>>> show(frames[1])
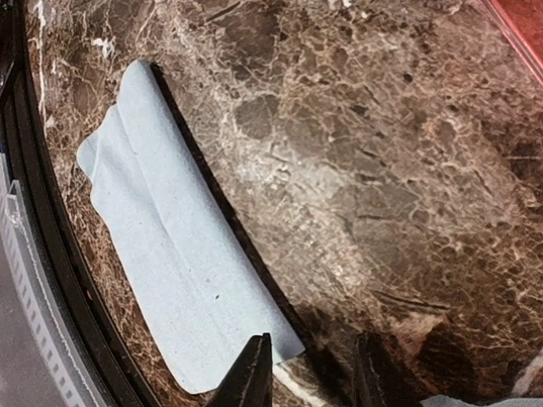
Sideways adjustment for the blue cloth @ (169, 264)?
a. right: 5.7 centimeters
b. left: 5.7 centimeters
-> b
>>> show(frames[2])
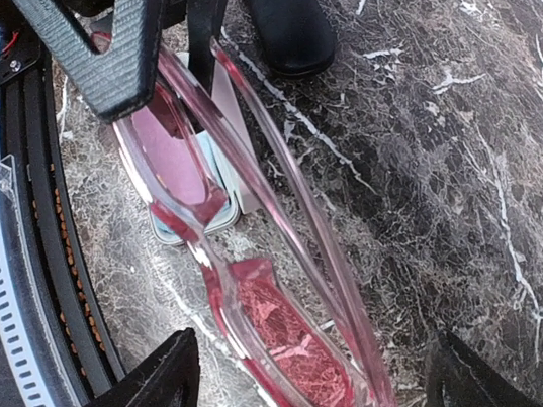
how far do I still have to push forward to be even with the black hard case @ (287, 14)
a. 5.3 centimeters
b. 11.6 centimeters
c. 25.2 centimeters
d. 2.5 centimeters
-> c
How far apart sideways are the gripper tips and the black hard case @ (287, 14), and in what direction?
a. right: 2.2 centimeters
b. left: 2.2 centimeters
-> b
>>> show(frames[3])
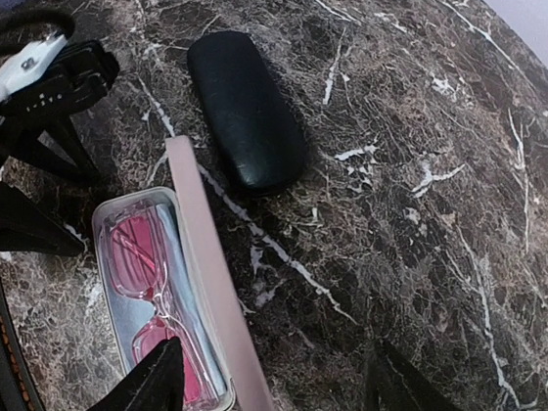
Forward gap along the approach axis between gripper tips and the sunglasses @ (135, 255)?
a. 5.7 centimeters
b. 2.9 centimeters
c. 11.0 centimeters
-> c
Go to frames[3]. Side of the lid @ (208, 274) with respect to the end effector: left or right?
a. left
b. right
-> a
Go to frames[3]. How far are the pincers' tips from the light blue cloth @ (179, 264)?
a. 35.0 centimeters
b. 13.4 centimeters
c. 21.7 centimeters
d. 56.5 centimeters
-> b
